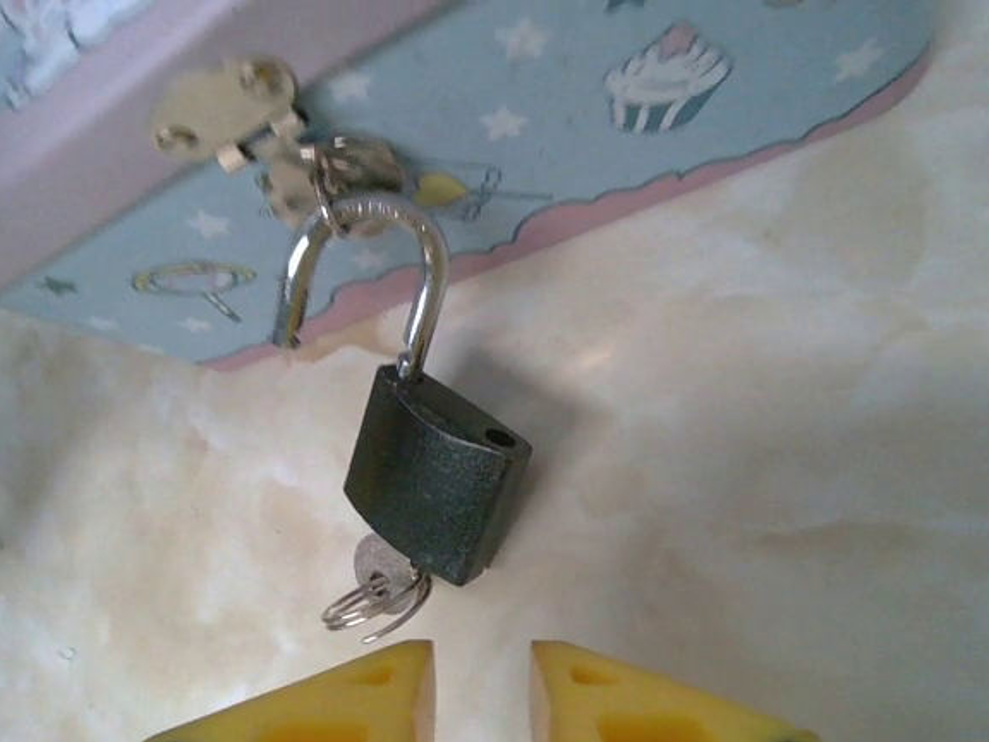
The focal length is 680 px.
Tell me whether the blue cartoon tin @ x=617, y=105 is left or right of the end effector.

Right, no doubt.

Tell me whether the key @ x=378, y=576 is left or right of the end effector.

Left, no doubt.

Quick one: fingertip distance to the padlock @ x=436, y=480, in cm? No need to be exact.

Distance is 3 cm.

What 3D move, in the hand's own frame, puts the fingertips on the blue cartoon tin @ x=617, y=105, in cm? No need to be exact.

Move the gripper 2 cm right, 7 cm up and 4 cm forward.

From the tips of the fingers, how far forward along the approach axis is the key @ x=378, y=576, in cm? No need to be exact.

4 cm or so.

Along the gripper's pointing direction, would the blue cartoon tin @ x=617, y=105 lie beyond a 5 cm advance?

no

